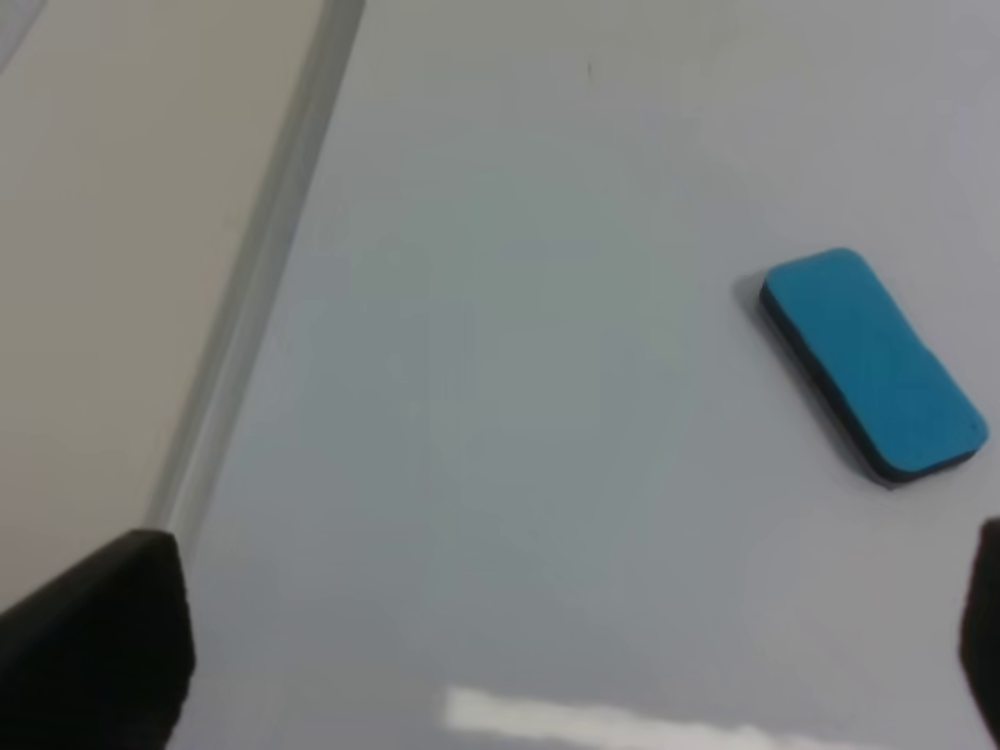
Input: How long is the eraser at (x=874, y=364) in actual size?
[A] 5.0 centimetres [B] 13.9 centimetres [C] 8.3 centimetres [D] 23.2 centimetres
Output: [C]
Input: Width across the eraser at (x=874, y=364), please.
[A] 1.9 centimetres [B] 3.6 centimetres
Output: [B]
